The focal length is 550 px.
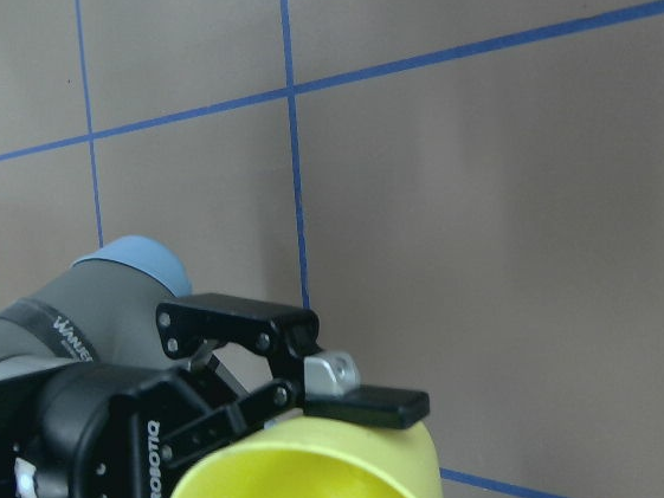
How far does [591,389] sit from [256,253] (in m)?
0.387

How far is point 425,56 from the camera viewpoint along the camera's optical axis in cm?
49.8

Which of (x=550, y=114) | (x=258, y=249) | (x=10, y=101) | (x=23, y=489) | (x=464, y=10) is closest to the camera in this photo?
(x=23, y=489)

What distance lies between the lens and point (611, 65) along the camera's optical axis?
408 millimetres

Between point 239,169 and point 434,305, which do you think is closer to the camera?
point 434,305

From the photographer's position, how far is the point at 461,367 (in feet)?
1.677

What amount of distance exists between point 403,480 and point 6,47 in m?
1.076

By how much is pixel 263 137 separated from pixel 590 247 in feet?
1.211

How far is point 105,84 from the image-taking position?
0.798 metres

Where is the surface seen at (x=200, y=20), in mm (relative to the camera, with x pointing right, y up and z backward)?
(-159, 278, -668)

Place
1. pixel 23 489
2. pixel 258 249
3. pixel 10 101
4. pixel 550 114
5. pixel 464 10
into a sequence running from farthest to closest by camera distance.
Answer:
pixel 10 101 → pixel 258 249 → pixel 464 10 → pixel 550 114 → pixel 23 489

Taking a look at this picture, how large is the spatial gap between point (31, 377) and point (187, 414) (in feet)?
0.256

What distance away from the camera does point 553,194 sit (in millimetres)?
444

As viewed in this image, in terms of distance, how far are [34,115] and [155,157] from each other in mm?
331

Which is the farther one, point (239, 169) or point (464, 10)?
point (239, 169)

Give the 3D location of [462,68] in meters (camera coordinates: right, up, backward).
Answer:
(0.115, 0.160, -0.479)

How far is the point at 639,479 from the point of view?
42.8 cm

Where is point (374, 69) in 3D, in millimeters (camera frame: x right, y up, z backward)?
(42, 176, -532)

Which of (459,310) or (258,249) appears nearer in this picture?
(459,310)

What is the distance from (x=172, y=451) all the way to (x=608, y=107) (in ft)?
1.270

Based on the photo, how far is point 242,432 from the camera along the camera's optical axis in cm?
20.1

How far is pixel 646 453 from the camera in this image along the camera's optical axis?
1.387ft

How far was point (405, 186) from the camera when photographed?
525mm
